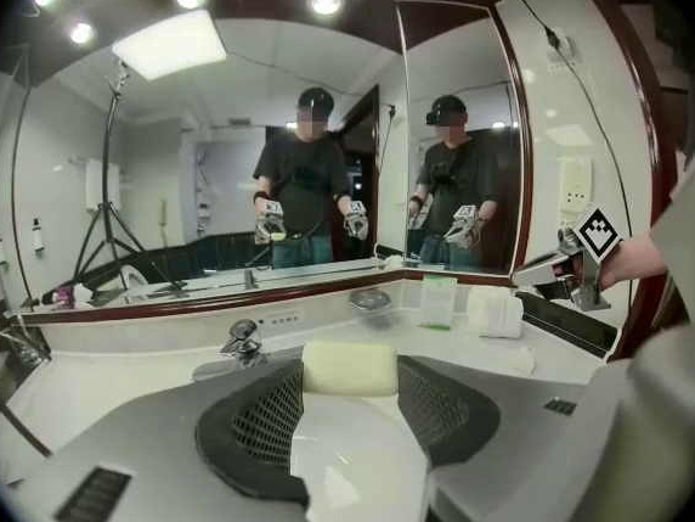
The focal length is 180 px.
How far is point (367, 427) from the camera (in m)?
0.238
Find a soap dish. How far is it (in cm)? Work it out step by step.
Position in the image: (371, 301)
Opposite edges: (350, 302), (389, 297)
Size in pixels = √((389 − 350)² + (302 − 297)²) = 39 px
True size ≈ 10.5 cm
Distance = focal length × true size / size in pixels = 180 × 10.5 / 39 = 48.5 cm
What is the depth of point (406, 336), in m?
0.445
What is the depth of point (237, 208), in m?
1.991
